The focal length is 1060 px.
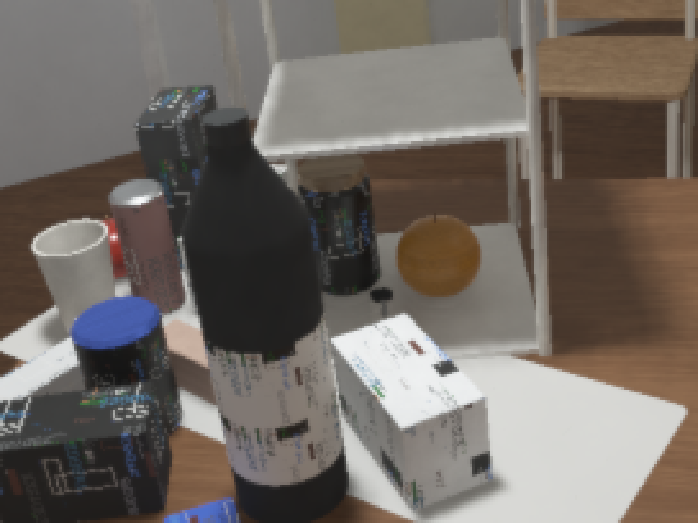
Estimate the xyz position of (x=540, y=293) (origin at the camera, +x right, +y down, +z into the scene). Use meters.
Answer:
(0.162, 0.026, 0.906)

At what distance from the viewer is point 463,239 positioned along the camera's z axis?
993 millimetres

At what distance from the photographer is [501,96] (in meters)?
0.905

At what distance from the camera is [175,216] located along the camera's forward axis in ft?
3.655

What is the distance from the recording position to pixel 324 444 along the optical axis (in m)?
0.775

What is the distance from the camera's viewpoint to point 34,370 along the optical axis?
93.9 centimetres

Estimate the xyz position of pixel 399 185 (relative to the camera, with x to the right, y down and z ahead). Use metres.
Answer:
(0.059, -0.092, 1.268)

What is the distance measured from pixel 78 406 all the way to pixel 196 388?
0.139 metres

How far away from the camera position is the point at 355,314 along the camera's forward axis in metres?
1.024

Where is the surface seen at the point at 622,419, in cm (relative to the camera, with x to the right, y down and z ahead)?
(21.6, 12.4, 85.5)

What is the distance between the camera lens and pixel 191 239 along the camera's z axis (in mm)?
695

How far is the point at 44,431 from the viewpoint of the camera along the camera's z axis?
79.9 centimetres

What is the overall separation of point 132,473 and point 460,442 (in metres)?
0.247

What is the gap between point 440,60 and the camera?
100.3 cm
